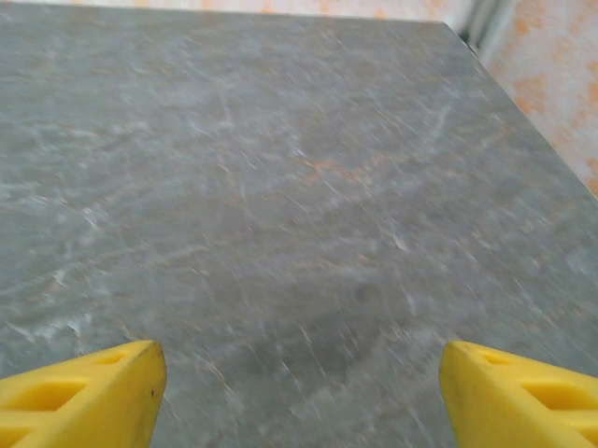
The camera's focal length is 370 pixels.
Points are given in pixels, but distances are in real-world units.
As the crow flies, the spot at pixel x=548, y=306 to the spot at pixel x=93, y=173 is 11.6 inches.
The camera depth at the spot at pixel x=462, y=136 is 12.1 inches.
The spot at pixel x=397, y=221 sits 9.5 inches from the camera.
